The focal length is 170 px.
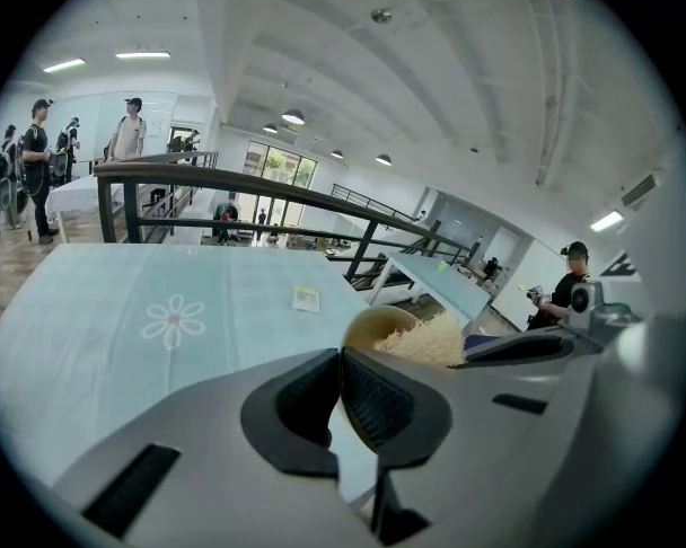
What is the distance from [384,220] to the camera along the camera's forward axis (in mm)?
1205

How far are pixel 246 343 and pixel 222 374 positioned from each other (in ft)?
0.280

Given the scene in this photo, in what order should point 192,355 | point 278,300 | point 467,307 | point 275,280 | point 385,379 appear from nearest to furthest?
1. point 385,379
2. point 192,355
3. point 278,300
4. point 275,280
5. point 467,307

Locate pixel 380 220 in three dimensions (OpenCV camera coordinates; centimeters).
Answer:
(27.7, -39.1, 118.9)

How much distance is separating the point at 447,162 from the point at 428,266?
4620 mm

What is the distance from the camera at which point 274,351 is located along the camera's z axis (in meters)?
0.338

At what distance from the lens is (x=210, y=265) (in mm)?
464

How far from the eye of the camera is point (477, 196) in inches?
146.37

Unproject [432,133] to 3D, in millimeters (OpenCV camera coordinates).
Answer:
(2487, -3835, 3510)

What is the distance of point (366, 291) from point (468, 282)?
1100 millimetres

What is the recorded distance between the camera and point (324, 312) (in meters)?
0.500

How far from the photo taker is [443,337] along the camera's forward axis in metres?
0.090

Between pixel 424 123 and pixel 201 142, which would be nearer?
pixel 201 142

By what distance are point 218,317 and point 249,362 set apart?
0.139 metres

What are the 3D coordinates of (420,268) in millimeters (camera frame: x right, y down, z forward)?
(630, -39, 1317)

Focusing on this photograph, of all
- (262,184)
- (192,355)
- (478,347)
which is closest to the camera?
(478,347)

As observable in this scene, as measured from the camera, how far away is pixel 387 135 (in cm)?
456.2

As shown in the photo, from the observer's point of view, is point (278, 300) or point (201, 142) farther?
point (201, 142)

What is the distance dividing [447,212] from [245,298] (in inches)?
238.05

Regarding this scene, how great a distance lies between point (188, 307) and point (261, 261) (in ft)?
1.021

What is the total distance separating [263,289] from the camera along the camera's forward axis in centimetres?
48.3

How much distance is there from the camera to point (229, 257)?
537mm

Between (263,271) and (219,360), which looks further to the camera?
(263,271)
